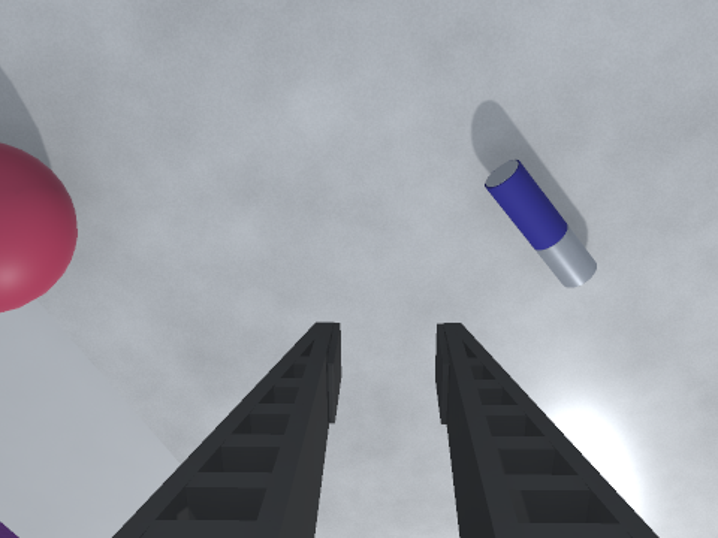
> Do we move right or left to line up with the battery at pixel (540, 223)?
right
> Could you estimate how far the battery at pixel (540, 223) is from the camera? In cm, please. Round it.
22
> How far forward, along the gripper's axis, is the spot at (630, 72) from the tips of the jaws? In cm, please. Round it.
10
